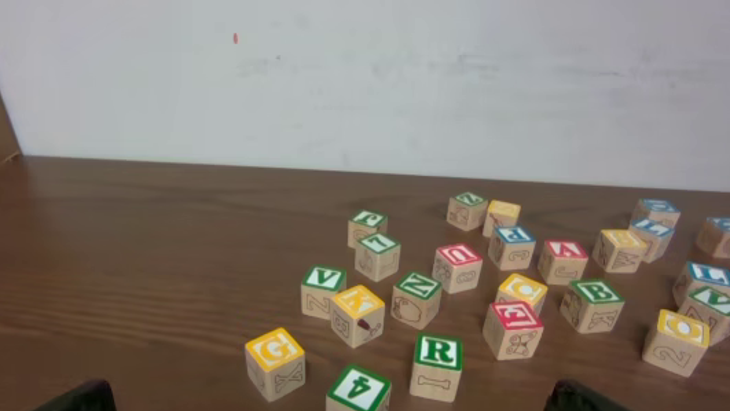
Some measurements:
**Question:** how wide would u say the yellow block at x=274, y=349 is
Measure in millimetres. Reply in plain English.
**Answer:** The yellow block at x=274, y=349 is approximately 28 mm in width.

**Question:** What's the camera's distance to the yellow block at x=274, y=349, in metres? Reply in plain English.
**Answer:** Measured from the camera, the yellow block at x=274, y=349 is 0.292 m away.

